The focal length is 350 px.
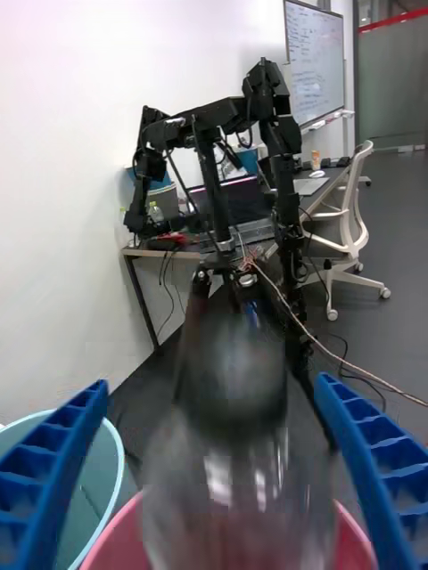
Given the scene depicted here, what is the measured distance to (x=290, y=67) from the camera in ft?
8.808

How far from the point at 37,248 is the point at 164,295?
2.767 ft

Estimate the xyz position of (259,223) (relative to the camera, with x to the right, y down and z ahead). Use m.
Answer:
(0.236, -0.306, 1.678)

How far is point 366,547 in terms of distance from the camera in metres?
0.178

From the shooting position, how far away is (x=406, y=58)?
502.6 cm

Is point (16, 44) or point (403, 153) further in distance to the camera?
point (403, 153)

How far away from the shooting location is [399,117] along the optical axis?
212.87 inches

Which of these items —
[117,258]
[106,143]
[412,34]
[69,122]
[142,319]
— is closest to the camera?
[69,122]

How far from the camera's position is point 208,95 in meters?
2.298

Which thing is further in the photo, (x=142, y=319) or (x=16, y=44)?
(x=142, y=319)

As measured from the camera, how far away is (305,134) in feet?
10.101

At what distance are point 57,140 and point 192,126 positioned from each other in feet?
3.633

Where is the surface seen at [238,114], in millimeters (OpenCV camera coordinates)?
(45, -280, 562)

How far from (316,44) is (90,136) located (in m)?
2.599

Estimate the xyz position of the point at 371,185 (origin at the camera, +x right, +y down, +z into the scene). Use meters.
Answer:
(1.993, -1.269, 4.310)

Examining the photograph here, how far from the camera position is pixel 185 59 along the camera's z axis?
207.5cm

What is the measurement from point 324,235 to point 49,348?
1.638 meters

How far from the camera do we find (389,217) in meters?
3.304

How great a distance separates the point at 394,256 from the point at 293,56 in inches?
68.81

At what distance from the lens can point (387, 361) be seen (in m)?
1.702

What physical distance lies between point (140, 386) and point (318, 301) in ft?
4.066

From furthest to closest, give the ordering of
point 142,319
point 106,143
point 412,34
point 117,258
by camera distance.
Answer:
point 412,34 → point 142,319 → point 117,258 → point 106,143
